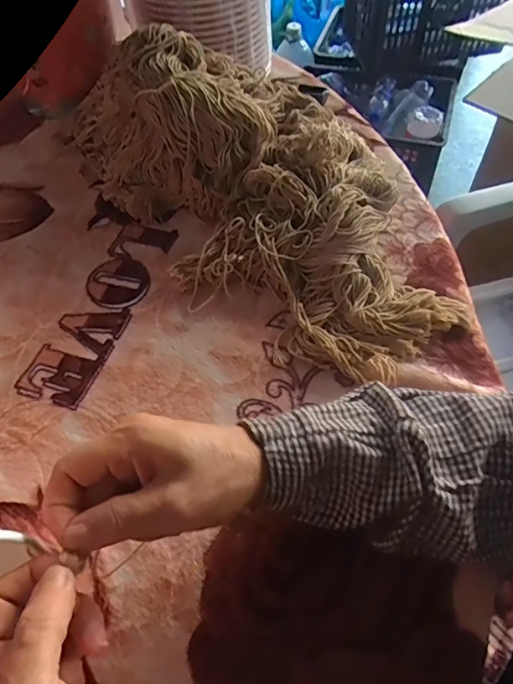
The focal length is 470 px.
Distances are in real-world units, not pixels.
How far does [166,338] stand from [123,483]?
0.174 m

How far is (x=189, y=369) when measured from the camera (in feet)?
1.258

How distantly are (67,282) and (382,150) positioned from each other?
1.188 feet

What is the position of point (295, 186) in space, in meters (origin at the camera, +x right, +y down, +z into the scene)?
(0.035, -0.141, 0.428)

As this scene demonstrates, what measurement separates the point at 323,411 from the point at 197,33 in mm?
459

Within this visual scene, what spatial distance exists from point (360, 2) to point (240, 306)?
4.427 feet

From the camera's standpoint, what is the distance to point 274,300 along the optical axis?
413mm

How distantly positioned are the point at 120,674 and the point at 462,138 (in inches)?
73.04

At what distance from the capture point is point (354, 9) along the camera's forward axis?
1429mm

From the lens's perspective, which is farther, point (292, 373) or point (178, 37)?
point (178, 37)

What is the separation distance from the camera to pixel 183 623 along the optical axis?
0.944 ft

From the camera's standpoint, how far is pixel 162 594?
0.973 feet

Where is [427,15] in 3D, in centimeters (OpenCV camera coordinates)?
(45.7, -87.6, 126.2)

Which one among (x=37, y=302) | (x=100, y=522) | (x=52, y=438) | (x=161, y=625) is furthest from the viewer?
(x=37, y=302)

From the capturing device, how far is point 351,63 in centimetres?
153.2

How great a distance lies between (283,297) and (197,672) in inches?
10.81

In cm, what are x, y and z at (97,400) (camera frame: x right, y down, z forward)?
(-12.6, 4.6, 37.4)

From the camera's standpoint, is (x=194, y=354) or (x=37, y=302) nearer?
(x=194, y=354)

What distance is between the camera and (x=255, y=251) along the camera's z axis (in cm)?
41.7

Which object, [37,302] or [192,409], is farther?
[37,302]

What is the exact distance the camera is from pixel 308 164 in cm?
44.7

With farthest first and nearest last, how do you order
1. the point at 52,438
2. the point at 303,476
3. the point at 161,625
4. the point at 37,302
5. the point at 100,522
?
the point at 37,302 > the point at 52,438 > the point at 161,625 > the point at 303,476 > the point at 100,522

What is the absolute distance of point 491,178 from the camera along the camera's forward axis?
3.380 ft
